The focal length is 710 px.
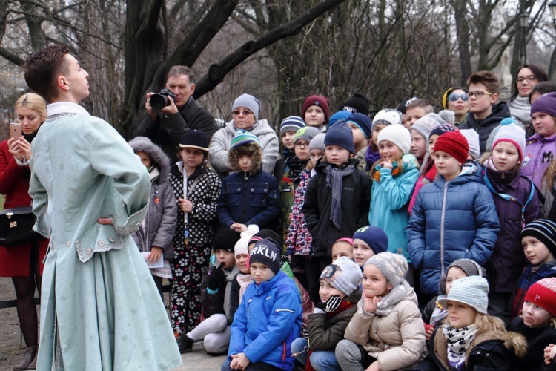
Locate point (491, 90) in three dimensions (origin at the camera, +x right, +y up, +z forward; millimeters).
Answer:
(1777, 785, 5891)

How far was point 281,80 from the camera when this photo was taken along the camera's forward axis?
1162 centimetres

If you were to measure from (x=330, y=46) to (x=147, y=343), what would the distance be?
25.0 ft

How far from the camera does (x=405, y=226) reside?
17.7 feet

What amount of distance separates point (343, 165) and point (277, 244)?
814mm

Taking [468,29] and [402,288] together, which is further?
[468,29]

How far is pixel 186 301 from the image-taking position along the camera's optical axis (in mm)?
6312

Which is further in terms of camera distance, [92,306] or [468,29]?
[468,29]

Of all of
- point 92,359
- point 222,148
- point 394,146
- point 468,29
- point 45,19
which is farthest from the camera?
point 468,29

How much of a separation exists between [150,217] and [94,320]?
8.86 ft

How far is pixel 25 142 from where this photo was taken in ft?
17.6

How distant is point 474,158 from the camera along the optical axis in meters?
5.27

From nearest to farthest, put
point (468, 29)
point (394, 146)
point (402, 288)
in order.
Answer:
point (402, 288), point (394, 146), point (468, 29)

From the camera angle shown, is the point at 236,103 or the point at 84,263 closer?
the point at 84,263

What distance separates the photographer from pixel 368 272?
4574 millimetres

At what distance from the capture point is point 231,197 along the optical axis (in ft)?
20.4

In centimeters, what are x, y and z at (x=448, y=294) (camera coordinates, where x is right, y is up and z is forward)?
(102, -65, 426)

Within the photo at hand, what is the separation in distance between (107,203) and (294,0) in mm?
8789

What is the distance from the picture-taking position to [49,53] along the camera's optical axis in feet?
11.9

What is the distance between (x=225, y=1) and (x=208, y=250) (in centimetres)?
293

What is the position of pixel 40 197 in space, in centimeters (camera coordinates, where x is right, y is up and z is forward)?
(-127, -6, 380)

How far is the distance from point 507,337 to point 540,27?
2375cm

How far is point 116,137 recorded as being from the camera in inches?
137
